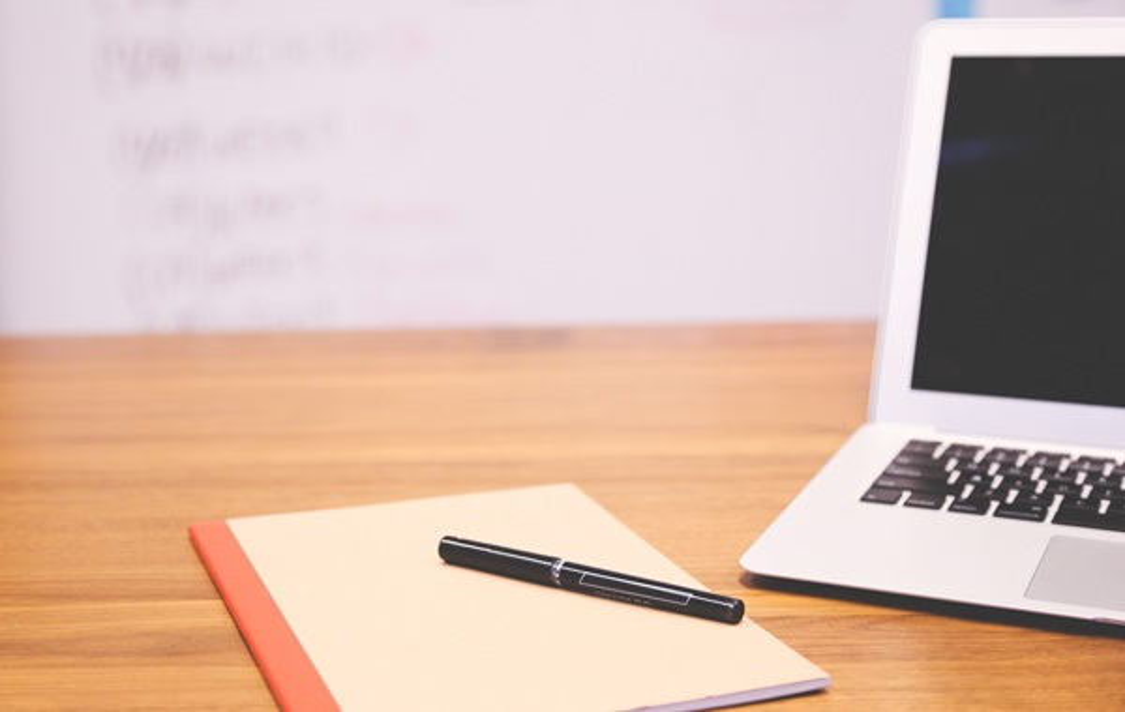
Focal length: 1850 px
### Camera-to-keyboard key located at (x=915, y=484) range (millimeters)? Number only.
864

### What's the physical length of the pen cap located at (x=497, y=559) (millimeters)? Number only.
49

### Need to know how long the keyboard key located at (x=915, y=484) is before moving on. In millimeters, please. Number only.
38

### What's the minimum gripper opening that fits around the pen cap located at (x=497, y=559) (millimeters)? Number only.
11

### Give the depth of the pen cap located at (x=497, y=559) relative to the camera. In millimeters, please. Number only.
784

